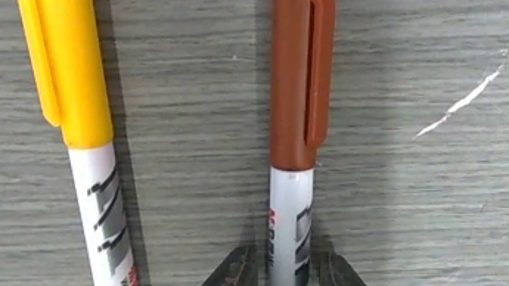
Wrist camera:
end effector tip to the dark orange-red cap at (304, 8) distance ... 6.5 centimeters.
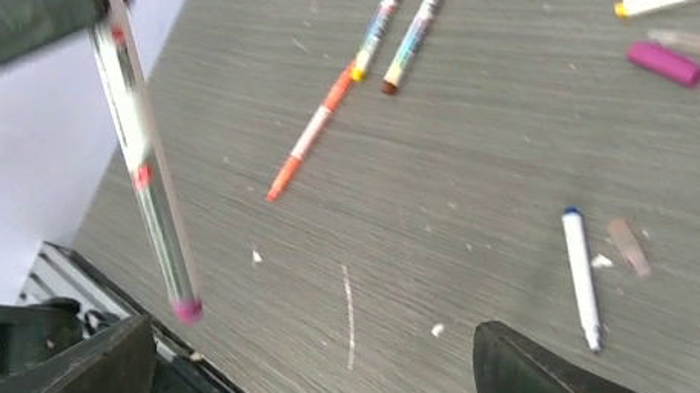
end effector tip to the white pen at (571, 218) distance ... 24.9 centimeters.
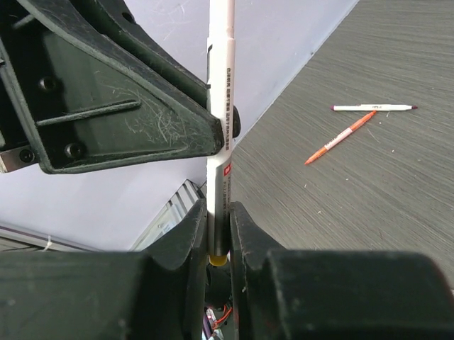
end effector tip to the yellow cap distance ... 3.3 centimeters.
